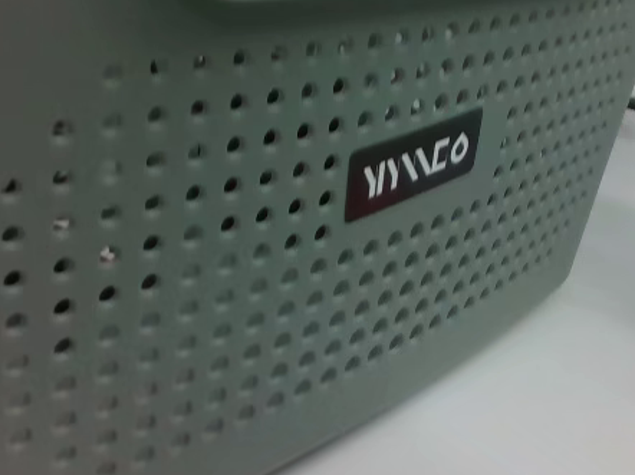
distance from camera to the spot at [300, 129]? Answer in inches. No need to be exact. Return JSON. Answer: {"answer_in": 8}
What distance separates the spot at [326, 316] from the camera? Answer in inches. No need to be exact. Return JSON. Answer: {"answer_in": 10}
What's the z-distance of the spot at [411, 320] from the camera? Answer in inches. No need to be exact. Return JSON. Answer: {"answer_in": 11}
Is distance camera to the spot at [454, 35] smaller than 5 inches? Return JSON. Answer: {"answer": false}
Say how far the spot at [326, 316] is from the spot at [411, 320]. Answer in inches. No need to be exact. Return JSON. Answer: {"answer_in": 2}
